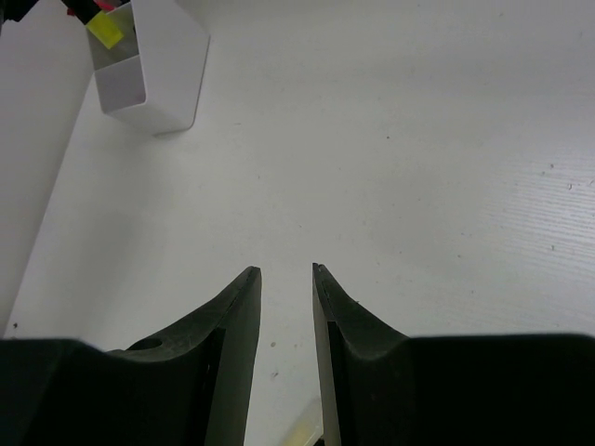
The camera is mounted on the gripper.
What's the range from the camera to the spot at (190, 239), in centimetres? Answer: Approx. 43.5 centimetres
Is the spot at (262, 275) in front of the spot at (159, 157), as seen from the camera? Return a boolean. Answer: True
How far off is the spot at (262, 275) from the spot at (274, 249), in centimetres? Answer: Approx. 2.9 centimetres
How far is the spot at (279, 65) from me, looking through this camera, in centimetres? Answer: Approx. 41.9 centimetres
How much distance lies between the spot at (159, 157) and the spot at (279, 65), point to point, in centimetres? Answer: Approx. 20.6 centimetres
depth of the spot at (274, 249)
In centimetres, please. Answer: Approx. 36.9 centimetres
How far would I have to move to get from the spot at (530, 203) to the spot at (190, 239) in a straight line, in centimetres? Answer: Approx. 34.4 centimetres
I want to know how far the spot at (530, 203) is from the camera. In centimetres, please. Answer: Approx. 26.2 centimetres
